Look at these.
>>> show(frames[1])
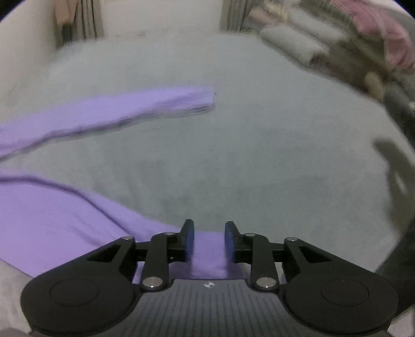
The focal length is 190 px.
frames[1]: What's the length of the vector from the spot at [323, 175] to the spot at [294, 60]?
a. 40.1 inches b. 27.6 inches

b.

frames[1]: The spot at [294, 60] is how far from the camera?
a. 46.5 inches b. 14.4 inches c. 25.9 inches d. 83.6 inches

c.

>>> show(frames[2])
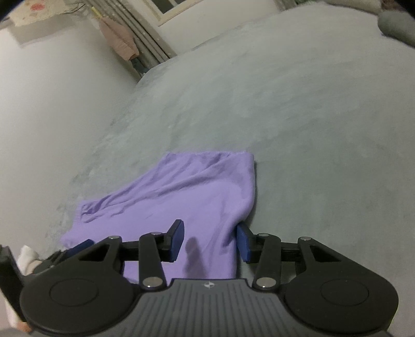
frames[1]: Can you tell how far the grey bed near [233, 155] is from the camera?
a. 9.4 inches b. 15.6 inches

a.

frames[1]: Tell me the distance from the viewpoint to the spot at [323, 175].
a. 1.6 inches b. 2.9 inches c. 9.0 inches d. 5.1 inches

c.

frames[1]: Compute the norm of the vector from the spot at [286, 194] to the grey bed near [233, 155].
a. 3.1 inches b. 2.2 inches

a.

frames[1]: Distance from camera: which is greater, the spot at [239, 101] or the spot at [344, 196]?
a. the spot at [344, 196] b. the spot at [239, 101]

b.

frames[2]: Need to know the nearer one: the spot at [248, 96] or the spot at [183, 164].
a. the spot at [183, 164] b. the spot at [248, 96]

a.

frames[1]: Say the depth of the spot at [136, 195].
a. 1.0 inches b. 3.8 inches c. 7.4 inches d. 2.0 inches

c.

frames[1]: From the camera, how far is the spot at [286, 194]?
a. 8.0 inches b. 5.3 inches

a.

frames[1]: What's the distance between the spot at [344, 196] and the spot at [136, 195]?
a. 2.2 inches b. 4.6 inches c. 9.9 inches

c.

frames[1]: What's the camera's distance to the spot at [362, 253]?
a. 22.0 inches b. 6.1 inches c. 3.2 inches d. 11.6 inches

b.

